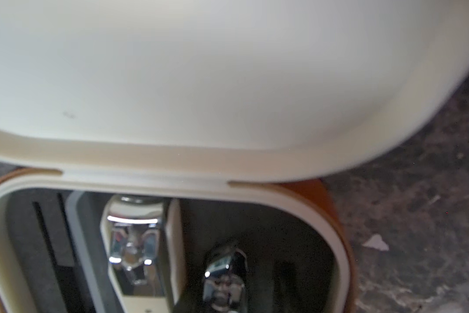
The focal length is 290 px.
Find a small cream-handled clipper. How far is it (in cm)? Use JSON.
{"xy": [141, 221], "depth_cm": 7.4}
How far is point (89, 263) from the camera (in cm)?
8.7
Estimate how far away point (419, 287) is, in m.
0.102
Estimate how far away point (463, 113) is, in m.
0.078
